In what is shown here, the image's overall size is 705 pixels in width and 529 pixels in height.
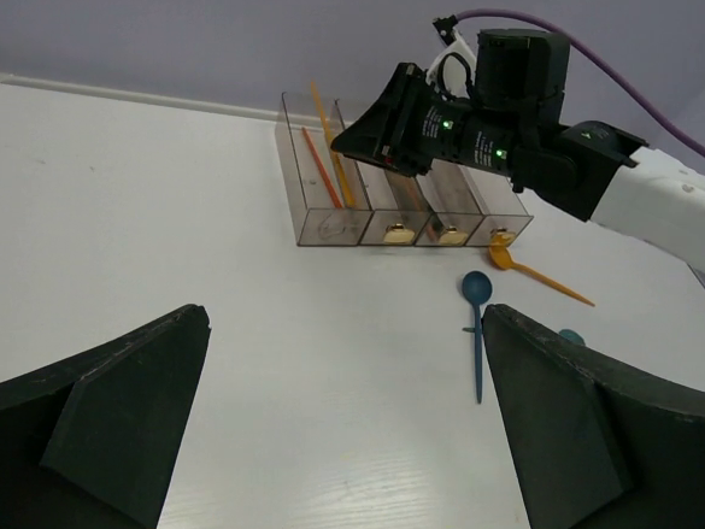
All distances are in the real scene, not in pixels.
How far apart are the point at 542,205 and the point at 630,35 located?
0.282m

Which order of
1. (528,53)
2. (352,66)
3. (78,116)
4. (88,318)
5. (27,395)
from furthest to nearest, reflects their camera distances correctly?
1. (352,66)
2. (78,116)
3. (88,318)
4. (528,53)
5. (27,395)

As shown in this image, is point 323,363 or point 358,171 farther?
point 358,171

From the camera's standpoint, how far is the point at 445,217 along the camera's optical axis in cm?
57.6

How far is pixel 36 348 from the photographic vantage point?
40.3 centimetres

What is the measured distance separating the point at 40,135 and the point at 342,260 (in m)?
0.376

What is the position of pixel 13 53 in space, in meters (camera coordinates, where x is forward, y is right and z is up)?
(0.582, -0.416, 0.259)

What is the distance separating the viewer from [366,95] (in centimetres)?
71.1

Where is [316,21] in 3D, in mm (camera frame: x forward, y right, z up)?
(605, -47, 315)

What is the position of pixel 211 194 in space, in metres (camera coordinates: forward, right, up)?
(0.564, -0.168, 0.083)

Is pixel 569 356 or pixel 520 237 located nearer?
pixel 569 356

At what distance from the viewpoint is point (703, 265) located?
13.01 inches

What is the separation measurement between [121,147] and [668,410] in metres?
0.619

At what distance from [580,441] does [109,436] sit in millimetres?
91

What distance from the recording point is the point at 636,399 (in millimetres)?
71

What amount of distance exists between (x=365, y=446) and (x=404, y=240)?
0.257m

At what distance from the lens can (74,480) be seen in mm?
84

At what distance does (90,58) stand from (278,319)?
42.6 cm

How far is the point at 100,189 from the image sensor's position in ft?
1.712

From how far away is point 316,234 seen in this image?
0.541m

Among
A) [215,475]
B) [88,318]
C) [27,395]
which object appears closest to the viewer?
[27,395]

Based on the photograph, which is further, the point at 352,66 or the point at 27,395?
the point at 352,66

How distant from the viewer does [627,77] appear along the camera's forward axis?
759 millimetres
